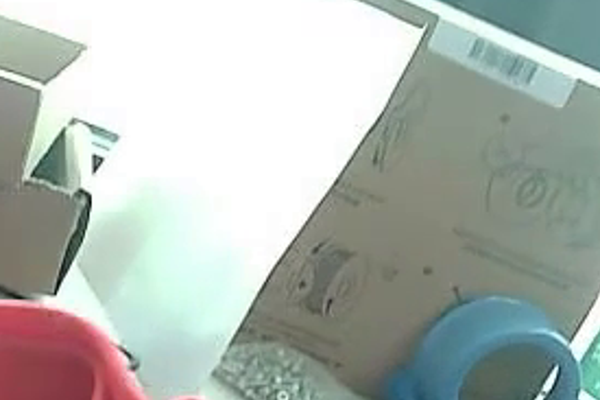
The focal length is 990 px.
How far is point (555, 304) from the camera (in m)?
0.54
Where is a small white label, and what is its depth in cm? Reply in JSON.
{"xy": [457, 44], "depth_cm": 48.7}
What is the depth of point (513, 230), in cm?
52.4
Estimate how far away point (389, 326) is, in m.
0.54
